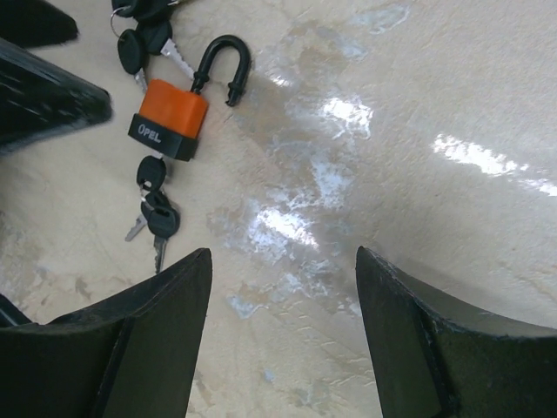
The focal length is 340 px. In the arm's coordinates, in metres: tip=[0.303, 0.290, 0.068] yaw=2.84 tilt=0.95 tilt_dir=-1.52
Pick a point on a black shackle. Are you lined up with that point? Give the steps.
Black shackle: pixel (227, 41)
Where the gripper would land if it went straight down: (323, 244)
Offset right in the image ≈ -0.057 m
Offset up in the image ≈ 0.124 m
Image right, in the arm's axes = (cos(yaw), sin(yaw)) = (cos(2.84), sin(2.84)) = (-0.955, 0.297)
Image up, in the arm's axes = (-sin(yaw), cos(yaw)) = (-0.297, -0.955)
Move = offset right × image right + offset up × image up = -0.057 × (-0.955, 0.297) + 0.124 × (-0.297, -0.955) = (0.018, -0.135) m
Goal = tip + move = (0.303, 0.290) + (0.018, -0.135) = (0.321, 0.155) m
Length of the move = √(0.018² + (-0.135)²) = 0.136 m
Lined up (within 0.02 m)? 0.136 ≥ 0.02, so no
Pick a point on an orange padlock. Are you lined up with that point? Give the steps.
Orange padlock: pixel (167, 124)
Where the gripper would land if it went straight down: (323, 244)
Offset right in the image ≈ -0.093 m
Offset up in the image ≈ 0.074 m
Image right, in the arm's axes = (cos(yaw), sin(yaw)) = (cos(2.84), sin(2.84)) = (-0.955, 0.297)
Image up, in the arm's axes = (-sin(yaw), cos(yaw)) = (-0.297, -0.955)
Move = offset right × image right + offset up × image up = -0.093 × (-0.955, 0.297) + 0.074 × (-0.297, -0.955) = (0.067, -0.098) m
Goal = tip + move = (0.303, 0.290) + (0.067, -0.098) = (0.370, 0.192) m
Length of the move = √(0.067² + (-0.098)²) = 0.119 m
Lined up (within 0.02 m)? 0.119 ≥ 0.02, so no
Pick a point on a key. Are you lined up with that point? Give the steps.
Key: pixel (132, 52)
Where the gripper would land if it went straight down: (323, 244)
Offset right in the image ≈ -0.133 m
Offset up in the image ≈ 0.129 m
Image right, in the arm's axes = (cos(yaw), sin(yaw)) = (cos(2.84), sin(2.84)) = (-0.955, 0.297)
Image up, in the arm's axes = (-sin(yaw), cos(yaw)) = (-0.297, -0.955)
Move = offset right × image right + offset up × image up = -0.133 × (-0.955, 0.297) + 0.129 × (-0.297, -0.955) = (0.089, -0.163) m
Goal = tip + move = (0.303, 0.290) + (0.089, -0.163) = (0.392, 0.127) m
Length of the move = √(0.089² + (-0.163)²) = 0.186 m
Lined up (within 0.02 m)? 0.186 ≥ 0.02, so no
